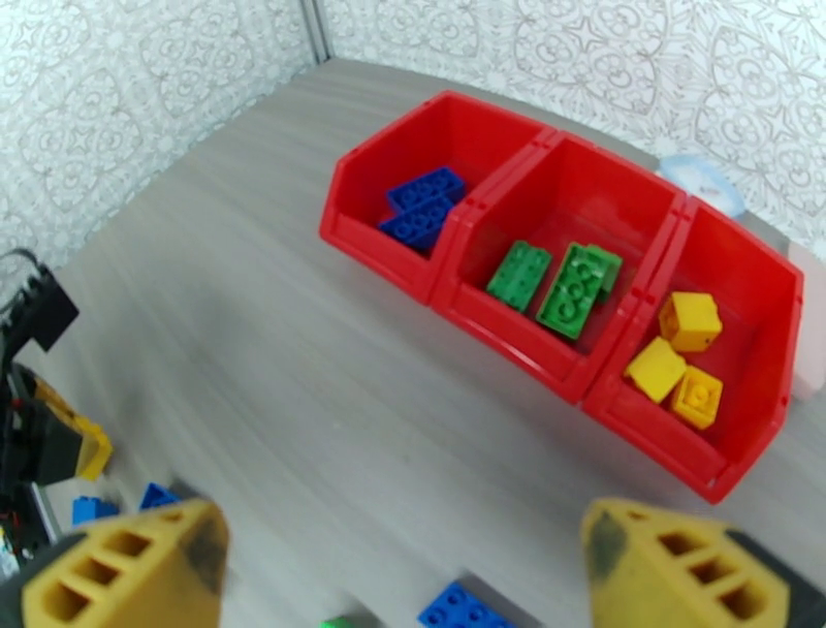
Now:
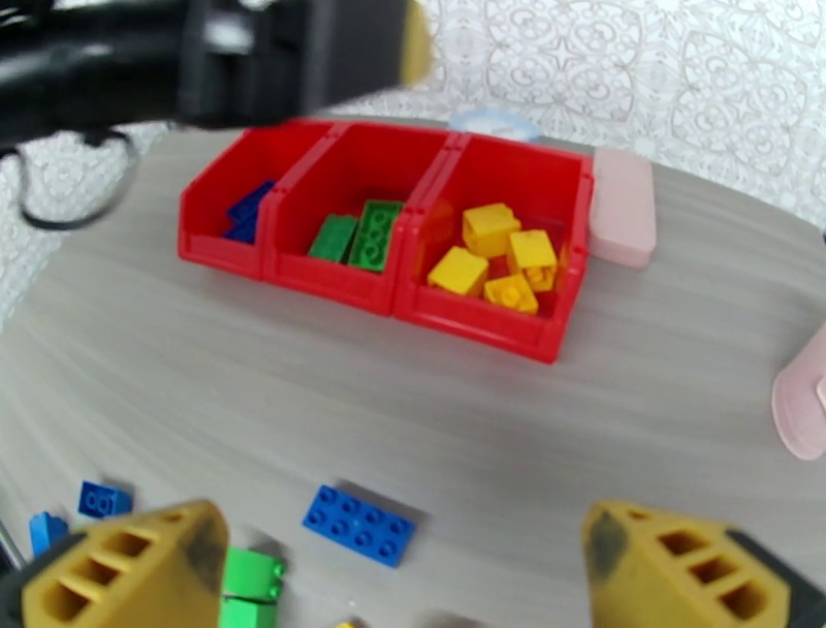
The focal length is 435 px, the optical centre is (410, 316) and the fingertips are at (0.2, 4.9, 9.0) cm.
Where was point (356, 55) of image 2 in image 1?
out of view
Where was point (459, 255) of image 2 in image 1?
[663, 351]
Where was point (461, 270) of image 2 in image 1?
[661, 371]
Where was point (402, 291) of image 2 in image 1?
[602, 384]
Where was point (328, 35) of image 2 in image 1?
out of view
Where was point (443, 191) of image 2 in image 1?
[671, 275]
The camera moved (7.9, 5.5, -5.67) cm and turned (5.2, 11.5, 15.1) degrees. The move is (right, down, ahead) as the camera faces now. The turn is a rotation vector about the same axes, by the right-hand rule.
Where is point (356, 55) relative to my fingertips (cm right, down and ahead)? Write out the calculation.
Same point in image 1: out of view, so can't triangulate
Depth by eye ≈ 11.4 cm
Right of the camera ≈ -1.6 cm
Down from the camera ≈ -8.0 cm
From the fingertips = (right, down, depth) - fingertips = (-1.6, -8.0, 11.4) - (0.2, 4.9, 9.0) = (-1.8, -12.9, 2.4) cm
Between the fingers? no
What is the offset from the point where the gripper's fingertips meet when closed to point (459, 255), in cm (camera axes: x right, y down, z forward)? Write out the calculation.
Same point in image 1: (663, 351)
Lens distortion: too large to triangulate
Depth by eye ≈ 33.0 cm
Right of the camera = (x - centre x) * depth / focal length = (459 - 410) * 33.0 / 435 = 3.7 cm
Down from the camera = (y - centre y) * depth / focal length = (255 - 316) * 33.0 / 435 = -4.6 cm
From the fingertips = (right, down, depth) - fingertips = (3.7, -4.6, 33.0) - (0.2, 4.9, 9.0) = (3.5, -9.5, 24.0) cm
Between the fingers? no
